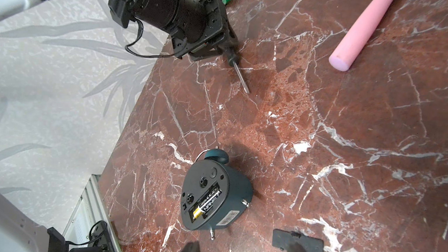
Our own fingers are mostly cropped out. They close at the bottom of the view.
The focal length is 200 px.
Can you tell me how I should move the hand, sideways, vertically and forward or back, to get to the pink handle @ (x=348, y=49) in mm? The move is 119 mm right, 72 mm up and 180 mm forward.
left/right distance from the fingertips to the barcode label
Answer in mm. My estimate is 12 mm left.
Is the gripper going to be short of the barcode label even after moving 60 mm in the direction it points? Yes.
